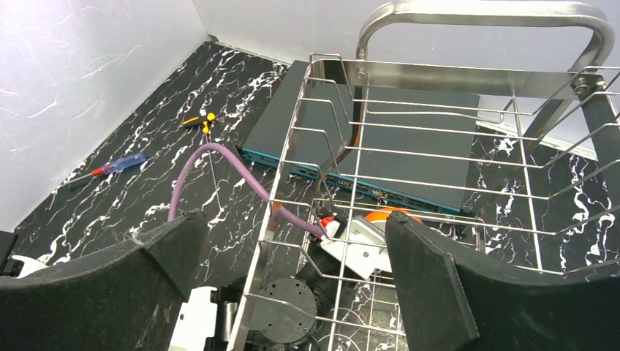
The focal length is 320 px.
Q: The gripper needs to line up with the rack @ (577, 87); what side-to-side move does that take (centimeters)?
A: 23.2 cm right or so.
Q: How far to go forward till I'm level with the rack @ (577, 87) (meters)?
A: 0.141 m in the pointing direction.
